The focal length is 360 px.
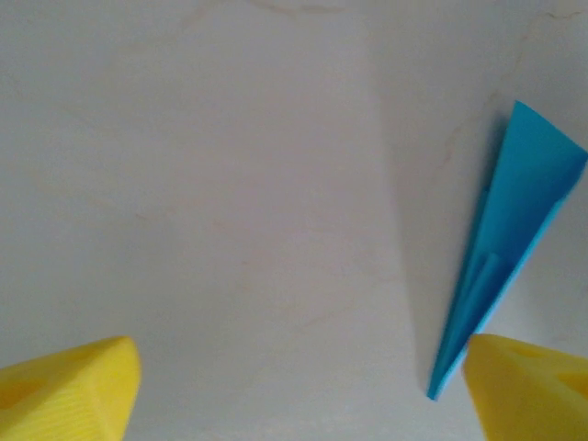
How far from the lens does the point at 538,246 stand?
257 mm

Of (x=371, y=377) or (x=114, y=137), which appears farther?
(x=371, y=377)

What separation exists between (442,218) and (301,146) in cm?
10.1

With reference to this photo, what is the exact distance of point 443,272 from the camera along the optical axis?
0.723 ft

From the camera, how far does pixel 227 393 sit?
0.547ft

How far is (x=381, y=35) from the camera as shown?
212 millimetres

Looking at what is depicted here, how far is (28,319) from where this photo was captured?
13.9cm

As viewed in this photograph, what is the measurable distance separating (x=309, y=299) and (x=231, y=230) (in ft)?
0.174

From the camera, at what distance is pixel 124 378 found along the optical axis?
0.287ft

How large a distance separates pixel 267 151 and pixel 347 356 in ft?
0.378

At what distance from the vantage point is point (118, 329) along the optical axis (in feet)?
0.495

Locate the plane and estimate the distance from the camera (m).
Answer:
[510,239], 0.230 m

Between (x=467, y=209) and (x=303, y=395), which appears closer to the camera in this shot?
(x=303, y=395)

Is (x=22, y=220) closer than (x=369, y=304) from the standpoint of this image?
Yes

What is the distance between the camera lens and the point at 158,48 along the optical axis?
163mm

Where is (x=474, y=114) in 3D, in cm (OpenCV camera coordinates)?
(11.9, -7.0, 23.8)

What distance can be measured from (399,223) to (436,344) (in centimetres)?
7.7

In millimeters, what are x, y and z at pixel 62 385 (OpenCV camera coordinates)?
(-43, 31, 67)
